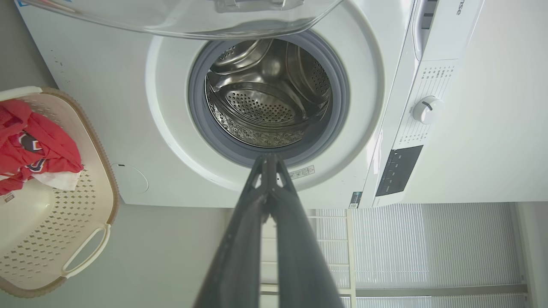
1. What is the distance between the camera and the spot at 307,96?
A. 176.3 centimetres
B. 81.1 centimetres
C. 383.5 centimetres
B. 81.1 centimetres
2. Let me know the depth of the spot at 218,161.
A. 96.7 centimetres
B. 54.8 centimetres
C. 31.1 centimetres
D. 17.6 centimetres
B. 54.8 centimetres
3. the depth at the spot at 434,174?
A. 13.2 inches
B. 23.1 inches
B. 23.1 inches
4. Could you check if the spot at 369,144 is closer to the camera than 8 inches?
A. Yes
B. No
B. No
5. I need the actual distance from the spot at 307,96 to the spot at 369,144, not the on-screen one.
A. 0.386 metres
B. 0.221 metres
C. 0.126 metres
A. 0.386 metres
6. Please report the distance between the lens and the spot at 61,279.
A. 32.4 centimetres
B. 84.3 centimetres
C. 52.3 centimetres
A. 32.4 centimetres
